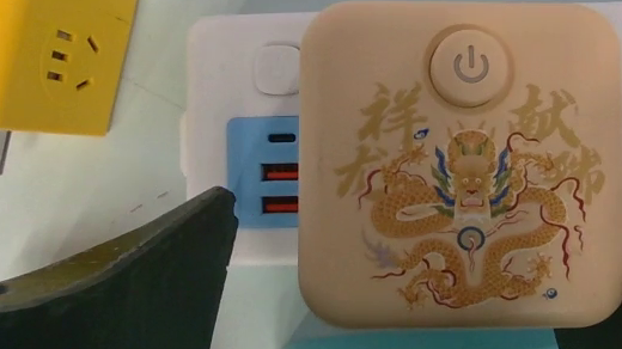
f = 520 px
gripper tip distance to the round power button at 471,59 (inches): 3
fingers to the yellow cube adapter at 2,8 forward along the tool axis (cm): 3
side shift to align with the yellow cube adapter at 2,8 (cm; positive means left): +10
